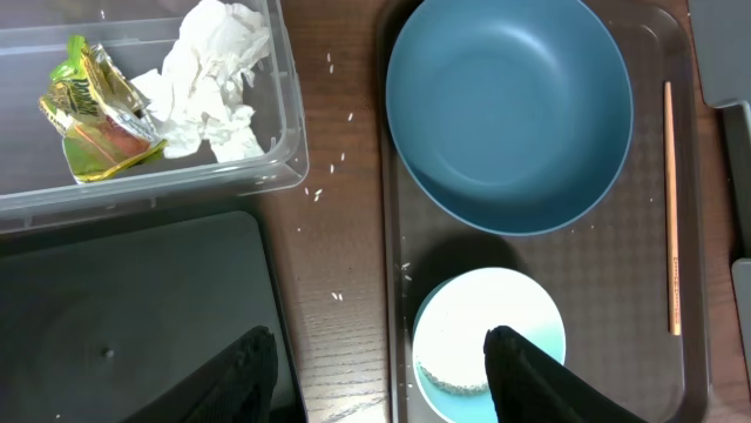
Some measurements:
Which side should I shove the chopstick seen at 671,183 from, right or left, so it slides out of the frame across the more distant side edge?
Right.

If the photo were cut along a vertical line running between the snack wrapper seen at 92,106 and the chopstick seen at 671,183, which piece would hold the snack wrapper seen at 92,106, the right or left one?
Left.

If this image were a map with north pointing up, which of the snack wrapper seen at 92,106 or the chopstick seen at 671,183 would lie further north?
The snack wrapper.

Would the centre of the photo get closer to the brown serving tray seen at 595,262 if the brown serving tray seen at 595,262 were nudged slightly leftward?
Yes.

